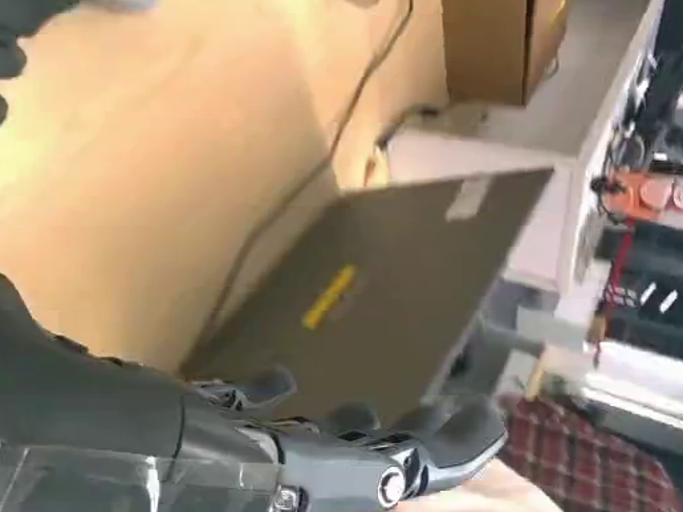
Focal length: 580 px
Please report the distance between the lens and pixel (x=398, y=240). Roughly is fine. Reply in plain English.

The z-distance from the camera to pixel (x=398, y=240) is 20 in.

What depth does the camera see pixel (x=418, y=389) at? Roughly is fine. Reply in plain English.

Measured from the camera, pixel (x=418, y=389) is 14 in away.

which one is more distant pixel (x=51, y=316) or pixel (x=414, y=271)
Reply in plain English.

Seen from the camera, of pixel (x=51, y=316) and pixel (x=414, y=271) the further one is pixel (x=414, y=271).

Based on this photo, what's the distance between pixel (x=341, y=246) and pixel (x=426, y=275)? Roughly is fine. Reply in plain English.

distance from pixel (x=341, y=246) to pixel (x=426, y=275) is roughly 5 in

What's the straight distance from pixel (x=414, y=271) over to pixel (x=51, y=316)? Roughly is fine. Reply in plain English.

As the crow flies, pixel (x=414, y=271) to pixel (x=51, y=316) is 11 in.

